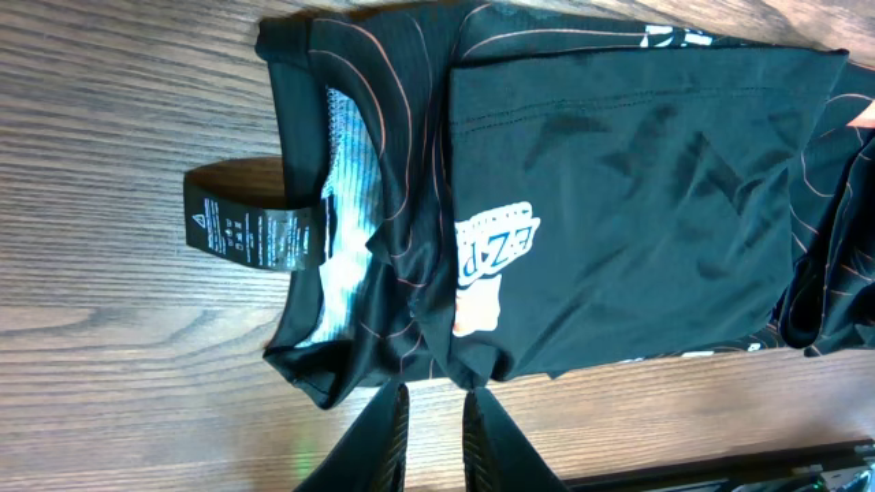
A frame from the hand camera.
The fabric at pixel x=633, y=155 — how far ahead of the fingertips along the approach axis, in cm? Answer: About 10.9 cm along the axis.
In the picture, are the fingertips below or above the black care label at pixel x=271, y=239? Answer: The fingertips appear below the black care label at pixel x=271, y=239 in the picture.
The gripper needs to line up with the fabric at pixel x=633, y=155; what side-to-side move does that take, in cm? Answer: Probably 8.1 cm right.
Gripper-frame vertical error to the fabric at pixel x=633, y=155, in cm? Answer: The up/down move of the end effector in its own frame that lines it up with the fabric at pixel x=633, y=155 is 2.6 cm up.
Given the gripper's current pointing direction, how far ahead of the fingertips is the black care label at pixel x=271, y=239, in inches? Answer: The black care label at pixel x=271, y=239 is 2.8 in ahead.
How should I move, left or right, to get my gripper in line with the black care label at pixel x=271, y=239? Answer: Should be left.
